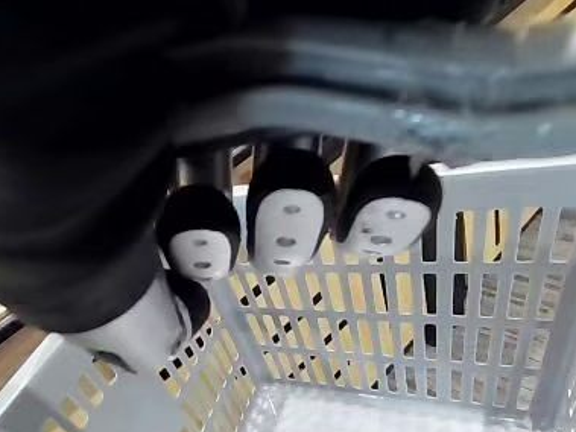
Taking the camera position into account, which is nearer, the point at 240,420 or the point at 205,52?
the point at 205,52

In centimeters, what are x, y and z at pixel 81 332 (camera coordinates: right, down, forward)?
(-3.8, 2.1, 7.8)

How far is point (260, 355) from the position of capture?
0.374 m

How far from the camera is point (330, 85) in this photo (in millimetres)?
68

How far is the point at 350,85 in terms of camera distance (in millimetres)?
68

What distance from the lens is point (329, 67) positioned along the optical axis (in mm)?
67

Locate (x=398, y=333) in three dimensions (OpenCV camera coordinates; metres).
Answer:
(0.075, 0.081, 0.324)

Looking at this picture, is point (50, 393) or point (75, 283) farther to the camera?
point (50, 393)

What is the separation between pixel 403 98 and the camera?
0.068 metres

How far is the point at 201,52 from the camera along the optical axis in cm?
6.3

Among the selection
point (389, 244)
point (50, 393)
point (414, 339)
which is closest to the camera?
point (389, 244)

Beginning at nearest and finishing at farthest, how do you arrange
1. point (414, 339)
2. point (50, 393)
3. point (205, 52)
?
point (205, 52) < point (50, 393) < point (414, 339)

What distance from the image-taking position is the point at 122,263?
0.072 m

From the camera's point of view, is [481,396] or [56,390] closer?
[56,390]

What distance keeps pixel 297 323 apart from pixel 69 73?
310 millimetres

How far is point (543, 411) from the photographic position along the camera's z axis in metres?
0.314

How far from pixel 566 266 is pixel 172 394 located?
0.235 meters

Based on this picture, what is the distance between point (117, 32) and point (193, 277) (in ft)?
0.216

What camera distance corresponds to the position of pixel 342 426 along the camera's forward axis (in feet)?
1.137

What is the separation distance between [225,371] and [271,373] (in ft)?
0.161

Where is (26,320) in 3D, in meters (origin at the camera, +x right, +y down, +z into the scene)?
(-0.046, 0.018, 0.073)

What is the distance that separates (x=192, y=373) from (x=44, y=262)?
27.0cm

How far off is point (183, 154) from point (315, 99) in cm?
2.2
